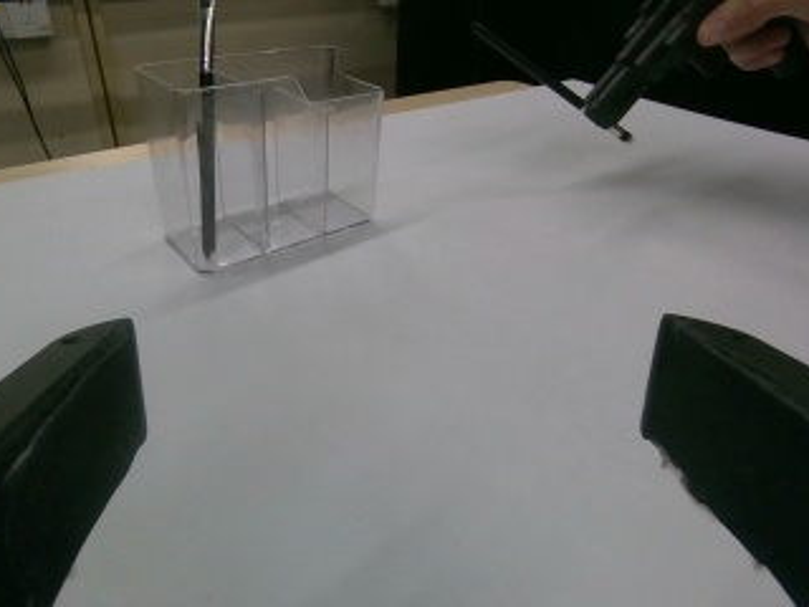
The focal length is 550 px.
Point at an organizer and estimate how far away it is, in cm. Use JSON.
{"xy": [291, 115], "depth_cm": 28.7}
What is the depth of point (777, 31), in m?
0.36
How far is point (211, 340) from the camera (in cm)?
26.3
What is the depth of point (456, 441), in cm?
21.8
